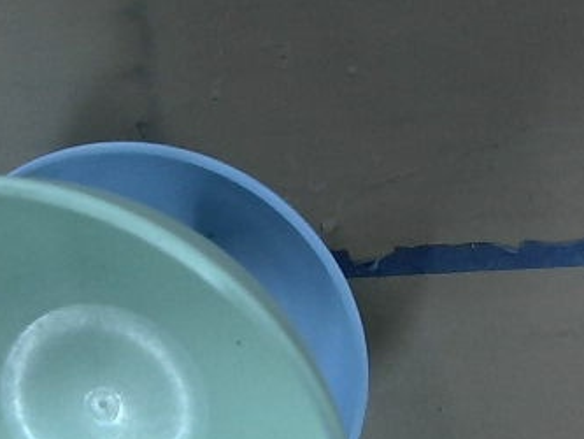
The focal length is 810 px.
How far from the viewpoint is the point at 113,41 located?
272 millimetres

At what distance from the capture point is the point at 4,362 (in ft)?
0.670

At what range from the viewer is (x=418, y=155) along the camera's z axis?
0.270 meters

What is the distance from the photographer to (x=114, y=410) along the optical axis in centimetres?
20.7

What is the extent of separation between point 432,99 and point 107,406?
0.140 metres

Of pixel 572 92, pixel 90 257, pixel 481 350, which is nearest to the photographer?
pixel 90 257

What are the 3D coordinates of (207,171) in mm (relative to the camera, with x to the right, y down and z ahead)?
(-23, -13, 219)

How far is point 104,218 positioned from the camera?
14.8 cm

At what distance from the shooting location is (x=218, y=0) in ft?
0.873

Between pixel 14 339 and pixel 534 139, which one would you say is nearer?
pixel 14 339

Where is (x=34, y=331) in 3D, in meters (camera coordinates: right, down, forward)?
(-0.064, 0.028, 0.202)

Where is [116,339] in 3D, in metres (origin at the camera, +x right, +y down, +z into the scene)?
(-0.044, 0.030, 0.202)

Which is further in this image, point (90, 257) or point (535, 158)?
point (535, 158)

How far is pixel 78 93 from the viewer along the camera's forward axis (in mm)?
277

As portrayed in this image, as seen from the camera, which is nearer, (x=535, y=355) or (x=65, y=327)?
(x=65, y=327)

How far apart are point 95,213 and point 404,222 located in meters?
0.147

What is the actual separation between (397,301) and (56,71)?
0.140m

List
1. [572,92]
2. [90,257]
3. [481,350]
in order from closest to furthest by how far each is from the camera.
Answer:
[90,257]
[572,92]
[481,350]

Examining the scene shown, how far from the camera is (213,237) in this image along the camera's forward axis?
25.3 centimetres

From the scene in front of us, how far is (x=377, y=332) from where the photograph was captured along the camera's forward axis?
284 mm

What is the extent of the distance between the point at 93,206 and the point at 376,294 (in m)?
0.151

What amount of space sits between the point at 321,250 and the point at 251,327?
0.180ft

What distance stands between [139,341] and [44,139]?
0.111 metres
